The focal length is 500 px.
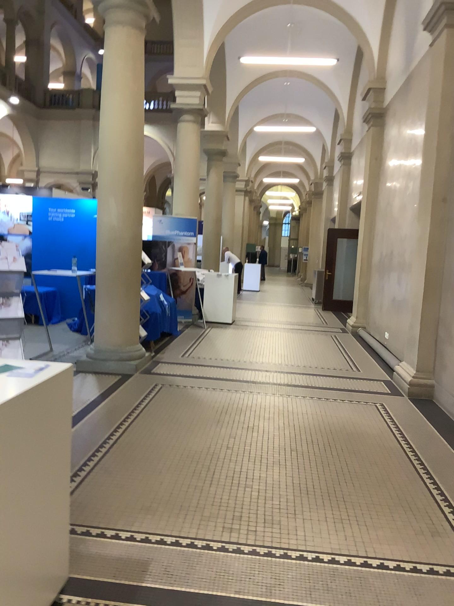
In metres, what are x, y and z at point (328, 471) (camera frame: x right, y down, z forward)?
(0.71, 1.21, 3.50)

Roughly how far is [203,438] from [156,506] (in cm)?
113

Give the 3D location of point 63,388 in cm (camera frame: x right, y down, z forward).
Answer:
(-65, 37, 202)

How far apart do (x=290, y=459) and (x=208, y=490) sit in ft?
2.57

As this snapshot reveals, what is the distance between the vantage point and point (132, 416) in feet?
14.3

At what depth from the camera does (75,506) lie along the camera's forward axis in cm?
282

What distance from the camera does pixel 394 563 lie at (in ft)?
8.22

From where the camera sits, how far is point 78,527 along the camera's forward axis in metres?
2.62

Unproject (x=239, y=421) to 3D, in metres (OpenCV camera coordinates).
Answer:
(0.11, 1.09, 4.41)

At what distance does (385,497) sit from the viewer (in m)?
3.17

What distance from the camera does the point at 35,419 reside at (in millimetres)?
1827

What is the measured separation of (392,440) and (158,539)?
2.27 meters

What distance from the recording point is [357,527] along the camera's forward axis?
2.81 meters

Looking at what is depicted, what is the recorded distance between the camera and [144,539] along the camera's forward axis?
257 centimetres

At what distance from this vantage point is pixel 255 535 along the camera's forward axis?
269 cm
